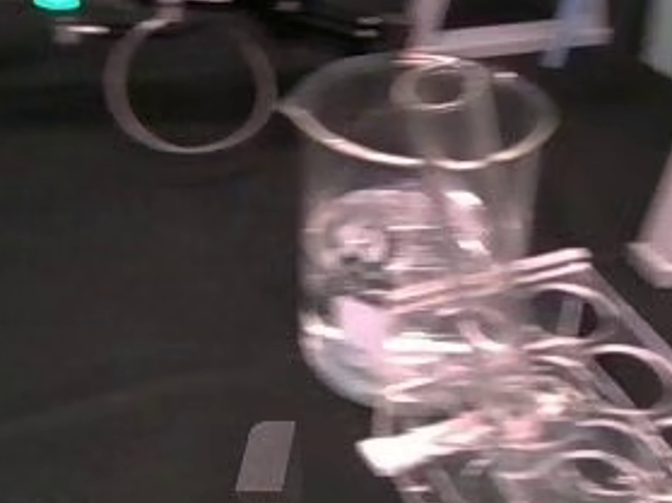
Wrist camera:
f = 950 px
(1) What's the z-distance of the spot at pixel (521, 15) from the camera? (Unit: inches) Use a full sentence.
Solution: The estimated depth of the spot at pixel (521, 15) from the camera is 29.7 inches.
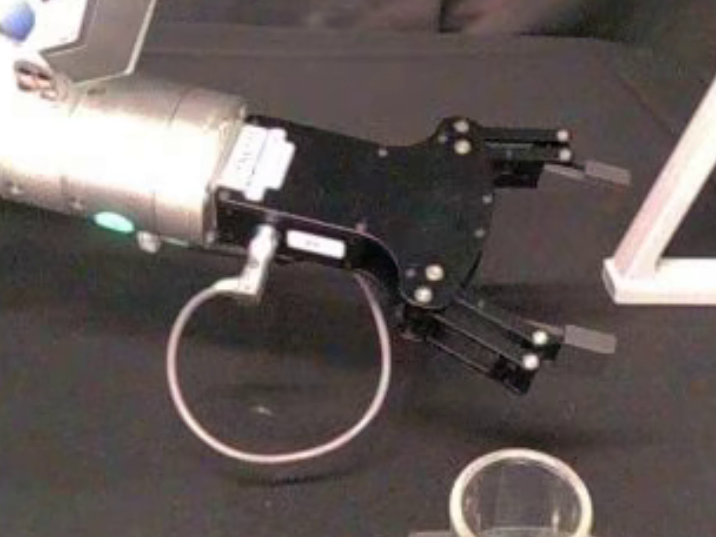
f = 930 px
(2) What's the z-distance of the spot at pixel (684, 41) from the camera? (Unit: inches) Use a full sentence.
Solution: The estimated depth of the spot at pixel (684, 41) from the camera is 30.3 inches.
